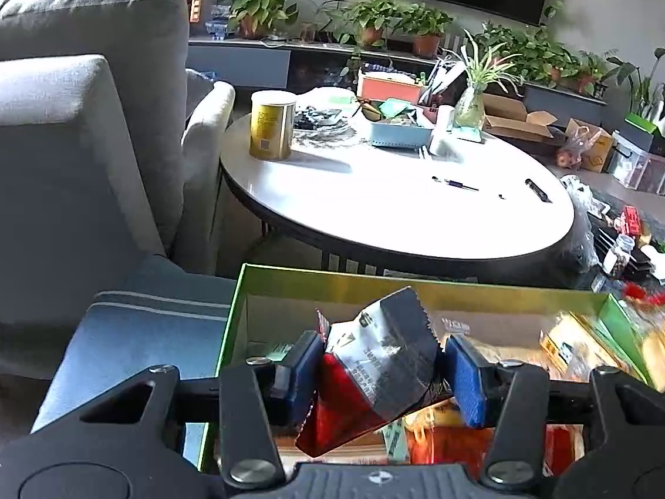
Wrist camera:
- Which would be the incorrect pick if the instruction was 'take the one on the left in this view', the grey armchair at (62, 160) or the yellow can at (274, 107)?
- the yellow can
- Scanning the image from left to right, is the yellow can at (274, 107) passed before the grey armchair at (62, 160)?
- no
